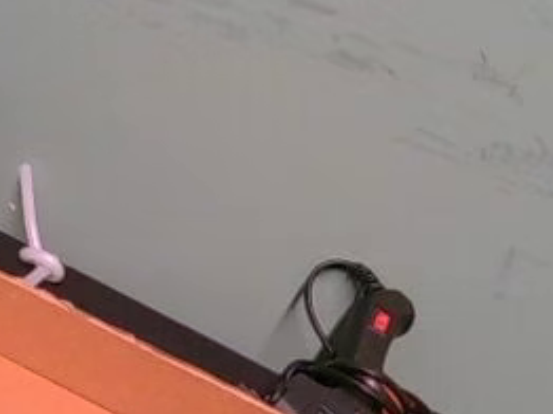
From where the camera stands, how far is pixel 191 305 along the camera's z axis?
0.462 metres

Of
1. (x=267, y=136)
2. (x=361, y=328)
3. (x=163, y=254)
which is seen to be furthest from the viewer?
(x=163, y=254)

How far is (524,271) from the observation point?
41.8cm

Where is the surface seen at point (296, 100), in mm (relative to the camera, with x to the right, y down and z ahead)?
(8, -51, 420)

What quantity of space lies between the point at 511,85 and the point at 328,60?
3.26 inches

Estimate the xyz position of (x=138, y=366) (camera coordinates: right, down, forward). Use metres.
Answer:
(-0.060, 0.069, 0.351)

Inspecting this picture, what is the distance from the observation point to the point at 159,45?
428mm

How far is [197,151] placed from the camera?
0.437 meters

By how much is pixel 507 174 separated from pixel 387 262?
7.0 centimetres

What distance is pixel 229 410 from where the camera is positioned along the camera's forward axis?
1.144 ft

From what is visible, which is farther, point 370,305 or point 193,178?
point 193,178

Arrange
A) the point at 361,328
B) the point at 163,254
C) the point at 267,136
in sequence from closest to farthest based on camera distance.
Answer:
the point at 361,328 → the point at 267,136 → the point at 163,254

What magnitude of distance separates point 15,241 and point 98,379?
0.456ft

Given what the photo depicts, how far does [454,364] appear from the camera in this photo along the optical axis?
0.437m

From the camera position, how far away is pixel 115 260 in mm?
465

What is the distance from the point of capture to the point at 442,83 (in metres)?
0.404

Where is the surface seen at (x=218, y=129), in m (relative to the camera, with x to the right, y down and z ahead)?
(-0.030, -0.039, 0.432)

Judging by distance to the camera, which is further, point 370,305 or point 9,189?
point 9,189

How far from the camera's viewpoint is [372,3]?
0.401 m

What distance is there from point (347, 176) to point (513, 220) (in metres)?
0.081

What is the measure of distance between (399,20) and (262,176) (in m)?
0.098

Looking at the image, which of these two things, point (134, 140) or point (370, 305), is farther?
point (134, 140)

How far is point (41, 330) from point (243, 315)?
13.2 cm
